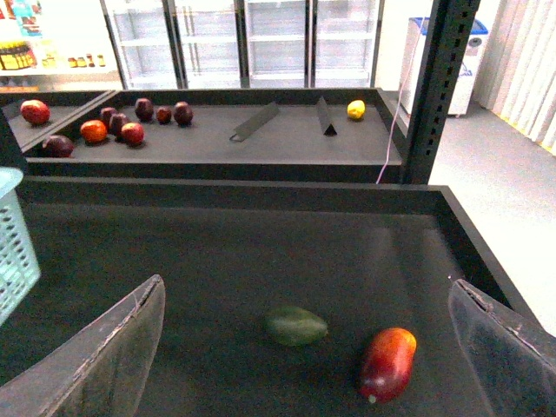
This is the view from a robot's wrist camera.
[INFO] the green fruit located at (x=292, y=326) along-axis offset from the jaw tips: 11.3 in
